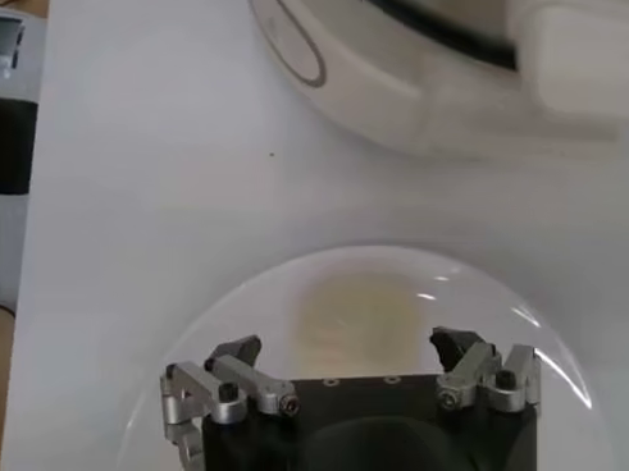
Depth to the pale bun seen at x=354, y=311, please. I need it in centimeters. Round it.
27
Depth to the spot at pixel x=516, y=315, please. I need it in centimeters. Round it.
28
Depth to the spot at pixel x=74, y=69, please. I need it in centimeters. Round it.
29
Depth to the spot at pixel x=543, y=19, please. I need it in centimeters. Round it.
11
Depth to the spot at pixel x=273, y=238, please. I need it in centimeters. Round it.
28
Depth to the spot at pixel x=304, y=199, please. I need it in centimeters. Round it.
29
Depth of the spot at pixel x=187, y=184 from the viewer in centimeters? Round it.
28
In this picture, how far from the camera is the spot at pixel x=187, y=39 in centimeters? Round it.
30
